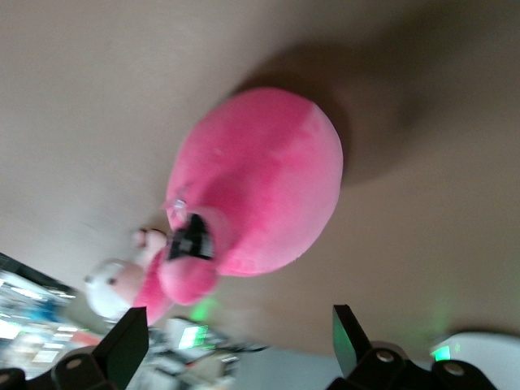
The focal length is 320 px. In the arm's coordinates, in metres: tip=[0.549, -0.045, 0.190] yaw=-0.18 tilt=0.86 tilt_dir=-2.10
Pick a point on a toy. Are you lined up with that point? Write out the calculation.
Toy: pixel (256, 183)
Going straight down, the gripper lands at: (300, 168)
Offset right in the image ≈ -0.025 m
Offset up in the image ≈ 0.001 m
Image right, in the arm's axes = (cos(yaw), sin(yaw)) = (cos(-0.18), sin(-0.18)) = (0.984, -0.179)
Image up, in the arm's axes = (-sin(yaw), cos(yaw)) = (0.179, 0.984)
Move = offset right × image right + offset up × image up = -0.025 × (0.984, -0.179) + 0.001 × (0.179, 0.984) = (-0.024, 0.005) m
New position = tip + move = (0.549, -0.045) + (-0.024, 0.005) = (0.525, -0.040) m
Length of the move = √((-0.024)² + 0.005²) = 0.025 m
Lined up (within 0.02 m)? 0.025 ≥ 0.02, so no
